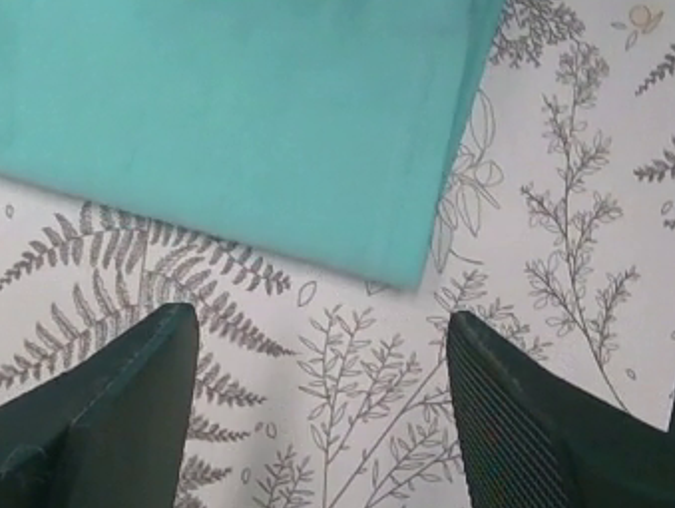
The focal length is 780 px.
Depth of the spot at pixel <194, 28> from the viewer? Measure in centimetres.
Roughly 26.4 cm.
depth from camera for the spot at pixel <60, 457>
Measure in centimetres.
Roughly 7.9 cm.
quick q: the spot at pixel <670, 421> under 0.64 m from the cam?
Yes.
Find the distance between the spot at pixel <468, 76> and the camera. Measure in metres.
Roughly 0.267 m.
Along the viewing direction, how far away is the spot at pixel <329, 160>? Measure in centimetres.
Roughly 26.3 cm.
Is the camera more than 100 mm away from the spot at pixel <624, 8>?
Yes.
